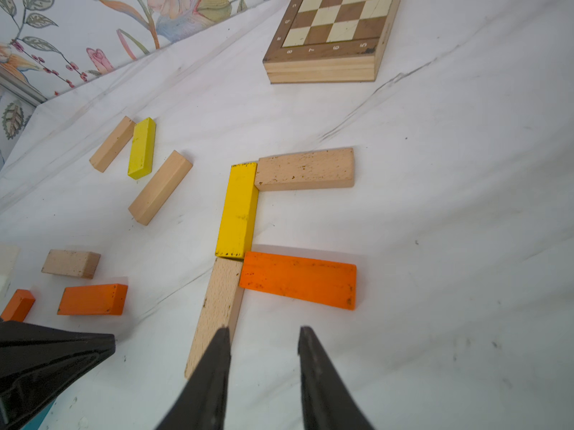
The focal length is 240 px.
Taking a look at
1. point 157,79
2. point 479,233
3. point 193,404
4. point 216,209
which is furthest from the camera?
point 157,79

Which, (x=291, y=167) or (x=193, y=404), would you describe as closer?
(x=193, y=404)

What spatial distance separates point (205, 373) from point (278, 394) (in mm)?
128

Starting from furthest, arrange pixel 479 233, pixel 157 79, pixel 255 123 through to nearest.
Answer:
pixel 157 79 → pixel 255 123 → pixel 479 233

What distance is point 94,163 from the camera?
1.094 ft

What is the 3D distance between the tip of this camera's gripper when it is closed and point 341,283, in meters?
0.093

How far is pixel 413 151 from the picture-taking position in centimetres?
20.9

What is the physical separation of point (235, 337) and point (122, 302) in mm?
138

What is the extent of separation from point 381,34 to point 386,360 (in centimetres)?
24.9

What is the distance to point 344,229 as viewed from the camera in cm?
20.3

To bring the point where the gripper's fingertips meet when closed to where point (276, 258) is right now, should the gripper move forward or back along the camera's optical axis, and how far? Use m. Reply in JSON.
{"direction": "forward", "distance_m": 0.101}

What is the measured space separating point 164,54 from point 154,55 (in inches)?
1.16

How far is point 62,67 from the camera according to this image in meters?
0.508

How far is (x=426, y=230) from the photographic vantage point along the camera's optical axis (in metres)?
0.186

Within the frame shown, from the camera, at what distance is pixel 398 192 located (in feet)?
0.660

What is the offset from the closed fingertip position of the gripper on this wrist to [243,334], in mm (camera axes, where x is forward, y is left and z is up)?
(100, 27, -43)

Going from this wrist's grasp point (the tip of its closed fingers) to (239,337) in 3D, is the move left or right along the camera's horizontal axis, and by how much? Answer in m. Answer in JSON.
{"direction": "left", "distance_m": 0.030}

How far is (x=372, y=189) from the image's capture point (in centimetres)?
20.8

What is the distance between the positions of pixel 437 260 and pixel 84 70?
764 millimetres

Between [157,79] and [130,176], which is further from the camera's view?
[157,79]

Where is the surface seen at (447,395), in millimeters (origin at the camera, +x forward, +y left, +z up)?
(153, -91, -97)

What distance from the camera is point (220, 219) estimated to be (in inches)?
9.63

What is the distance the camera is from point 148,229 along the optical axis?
10.65 inches

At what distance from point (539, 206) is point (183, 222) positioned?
290 mm

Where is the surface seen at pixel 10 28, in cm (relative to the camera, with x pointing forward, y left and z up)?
(43.0, 58.2, 36.6)

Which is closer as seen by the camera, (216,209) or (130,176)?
(216,209)

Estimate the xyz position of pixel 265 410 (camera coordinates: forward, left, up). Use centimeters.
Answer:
(17.4, 1.6, -12.8)
